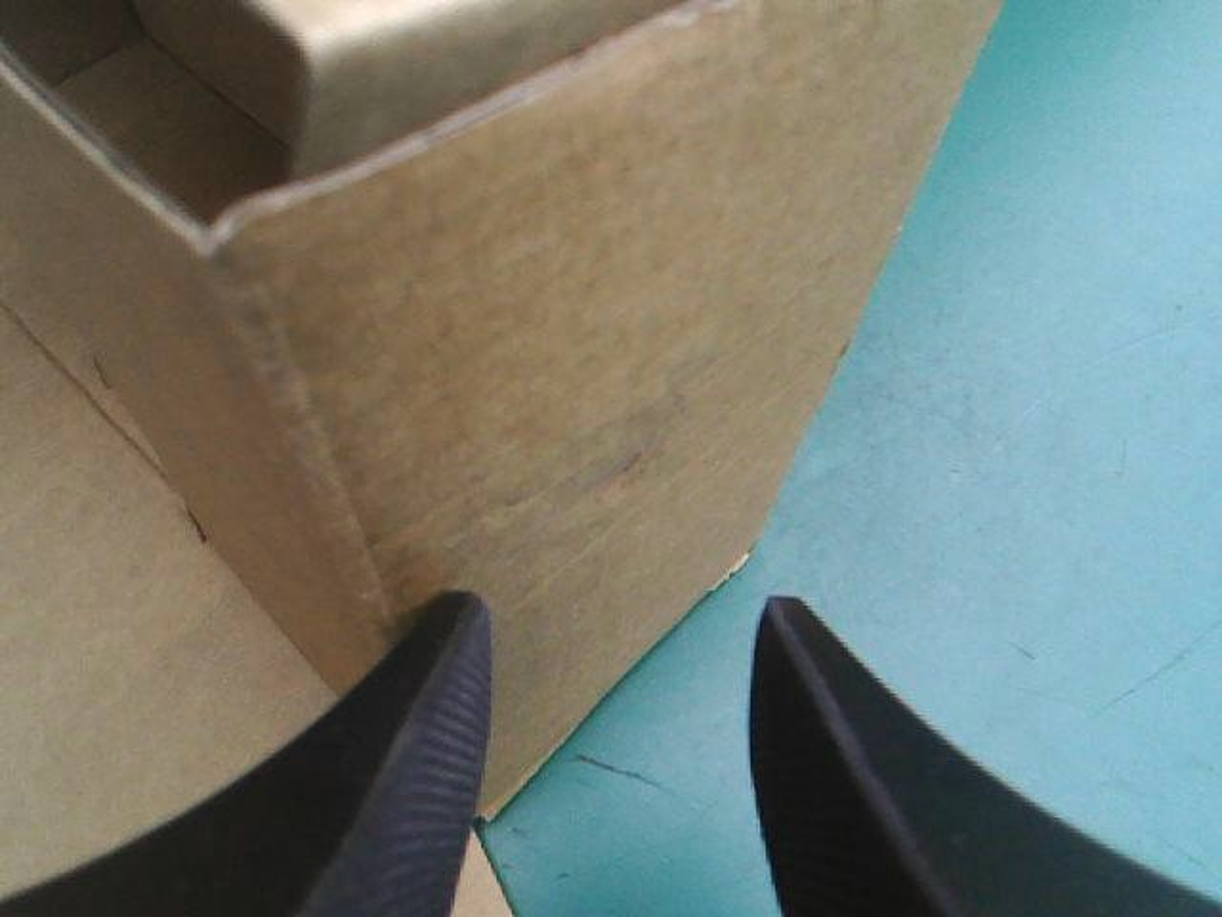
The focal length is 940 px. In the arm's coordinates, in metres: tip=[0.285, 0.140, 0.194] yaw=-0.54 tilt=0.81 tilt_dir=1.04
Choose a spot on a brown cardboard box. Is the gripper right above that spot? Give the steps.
Brown cardboard box: pixel (510, 358)
Where the gripper would land: (611, 759)
Error right in the picture ≈ -0.013 m
Error up in the picture ≈ 0.023 m
Picture right, in the arm's axes = (cos(yaw), sin(yaw)) = (cos(-0.54), sin(-0.54)) = (0.858, -0.514)
Picture up, in the arm's axes = (-sin(yaw), cos(yaw)) = (0.514, 0.858)
Move = error right * picture right + error up * picture up = -0.013 * (0.858, -0.514) + 0.023 * (0.514, 0.858) = (0.001, 0.026) m
Goal = tip + move = (0.285, 0.140) + (0.001, 0.026) = (0.286, 0.166) m
Distance to move = sqrt(0.001^2 + 0.026^2) = 0.026 m
Lined up (within 0.02 m)? 0.026 >= 0.02, so no
